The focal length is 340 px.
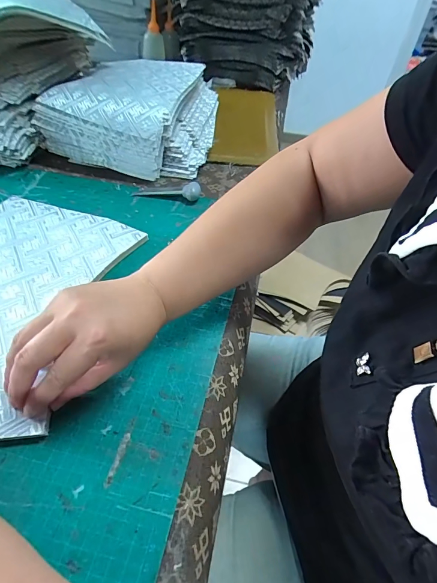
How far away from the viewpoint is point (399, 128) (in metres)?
0.257

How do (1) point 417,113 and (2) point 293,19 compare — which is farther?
(2) point 293,19

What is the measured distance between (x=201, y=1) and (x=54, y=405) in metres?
0.918

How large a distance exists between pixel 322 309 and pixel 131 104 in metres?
0.798

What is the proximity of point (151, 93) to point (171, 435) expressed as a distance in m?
0.502

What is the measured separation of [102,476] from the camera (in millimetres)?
243

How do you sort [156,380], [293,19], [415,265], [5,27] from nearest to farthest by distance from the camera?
[415,265], [156,380], [5,27], [293,19]

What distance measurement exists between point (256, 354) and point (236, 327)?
133 millimetres

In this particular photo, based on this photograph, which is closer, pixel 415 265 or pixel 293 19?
pixel 415 265

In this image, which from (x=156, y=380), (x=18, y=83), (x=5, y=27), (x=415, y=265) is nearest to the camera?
(x=415, y=265)

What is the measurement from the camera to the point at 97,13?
837 mm

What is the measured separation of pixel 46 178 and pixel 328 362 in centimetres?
50.4

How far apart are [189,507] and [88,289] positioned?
17.7 cm

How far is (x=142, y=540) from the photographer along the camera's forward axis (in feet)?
0.713

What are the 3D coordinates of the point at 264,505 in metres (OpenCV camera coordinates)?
(0.053, 0.244, 0.387)

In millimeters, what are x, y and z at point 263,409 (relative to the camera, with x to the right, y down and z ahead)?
(60, 155, 445)

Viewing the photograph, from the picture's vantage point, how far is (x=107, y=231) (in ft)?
1.395

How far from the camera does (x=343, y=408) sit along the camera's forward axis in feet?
0.687

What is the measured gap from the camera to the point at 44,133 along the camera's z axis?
55.2 cm

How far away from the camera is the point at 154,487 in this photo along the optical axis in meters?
0.240

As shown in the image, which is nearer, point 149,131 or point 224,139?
point 149,131

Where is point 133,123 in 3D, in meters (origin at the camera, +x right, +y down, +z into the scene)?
(-0.129, -0.256, 0.515)

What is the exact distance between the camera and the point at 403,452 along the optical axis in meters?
0.135
